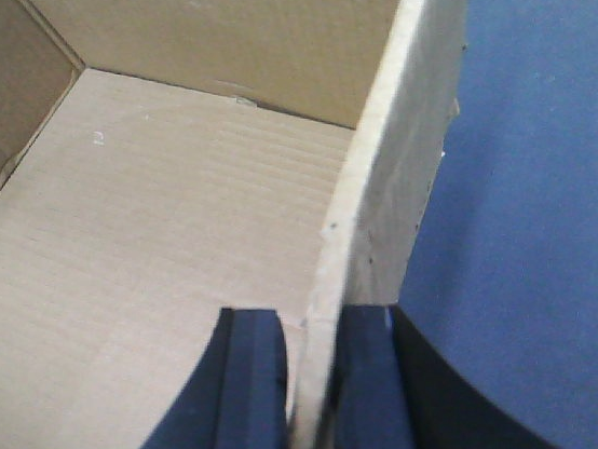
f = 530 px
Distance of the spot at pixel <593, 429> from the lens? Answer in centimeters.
About 40.5 cm.
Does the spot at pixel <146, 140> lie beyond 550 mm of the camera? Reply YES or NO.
NO.
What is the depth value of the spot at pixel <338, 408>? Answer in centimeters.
About 8.2 cm.
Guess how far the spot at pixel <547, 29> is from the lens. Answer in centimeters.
About 59.3 cm.
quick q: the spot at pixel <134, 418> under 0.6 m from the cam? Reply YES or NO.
YES.
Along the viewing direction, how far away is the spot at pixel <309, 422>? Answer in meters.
About 0.087 m.
